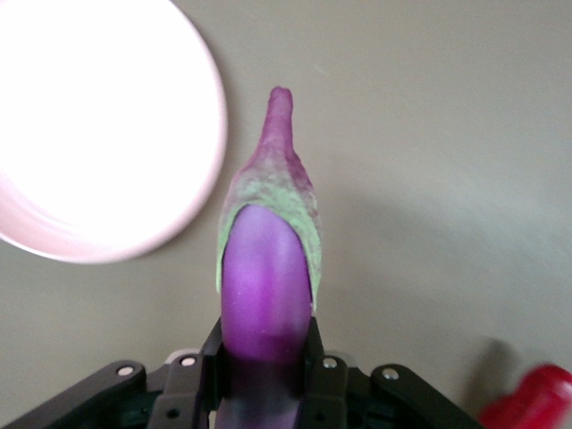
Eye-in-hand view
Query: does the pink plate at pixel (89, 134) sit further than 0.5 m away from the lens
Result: No.
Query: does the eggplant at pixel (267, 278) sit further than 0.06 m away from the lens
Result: Yes.
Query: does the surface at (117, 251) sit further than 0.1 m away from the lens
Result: Yes.
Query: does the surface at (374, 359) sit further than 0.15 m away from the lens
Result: Yes.
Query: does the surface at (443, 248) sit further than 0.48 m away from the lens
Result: No.
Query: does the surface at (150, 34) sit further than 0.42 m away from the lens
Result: No.
